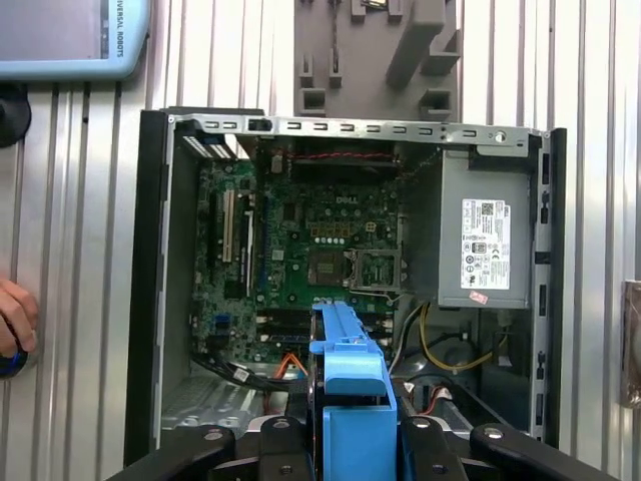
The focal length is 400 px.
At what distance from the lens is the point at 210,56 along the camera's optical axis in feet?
1.671

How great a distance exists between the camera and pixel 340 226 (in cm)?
48.3

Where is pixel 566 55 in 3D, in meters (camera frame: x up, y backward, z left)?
(0.248, -0.514, -0.325)

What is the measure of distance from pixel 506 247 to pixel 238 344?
31.3cm

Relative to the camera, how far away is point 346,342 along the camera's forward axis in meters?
0.149

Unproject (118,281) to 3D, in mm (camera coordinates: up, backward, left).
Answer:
(-45, -498, 251)

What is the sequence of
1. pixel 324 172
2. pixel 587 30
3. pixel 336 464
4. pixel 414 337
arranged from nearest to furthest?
1. pixel 336 464
2. pixel 324 172
3. pixel 414 337
4. pixel 587 30

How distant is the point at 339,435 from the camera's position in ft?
0.380

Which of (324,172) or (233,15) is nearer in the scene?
(324,172)

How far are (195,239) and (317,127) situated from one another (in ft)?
0.749

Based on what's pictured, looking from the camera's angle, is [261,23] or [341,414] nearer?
[341,414]

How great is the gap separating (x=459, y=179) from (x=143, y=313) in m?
0.289

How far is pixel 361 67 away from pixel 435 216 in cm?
24.9

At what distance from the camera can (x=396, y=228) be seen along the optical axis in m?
0.483

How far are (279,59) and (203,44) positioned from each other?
10.1cm

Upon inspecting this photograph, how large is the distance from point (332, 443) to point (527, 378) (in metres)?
0.292

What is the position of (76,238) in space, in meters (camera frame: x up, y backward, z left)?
(0.008, -0.500, 0.306)

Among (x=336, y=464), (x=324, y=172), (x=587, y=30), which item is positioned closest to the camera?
(x=336, y=464)

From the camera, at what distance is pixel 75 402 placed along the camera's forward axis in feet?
1.617

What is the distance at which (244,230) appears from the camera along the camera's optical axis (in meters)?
0.413

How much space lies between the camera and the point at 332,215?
1.586ft

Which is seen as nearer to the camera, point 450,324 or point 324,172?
point 324,172

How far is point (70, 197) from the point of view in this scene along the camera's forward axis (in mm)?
501
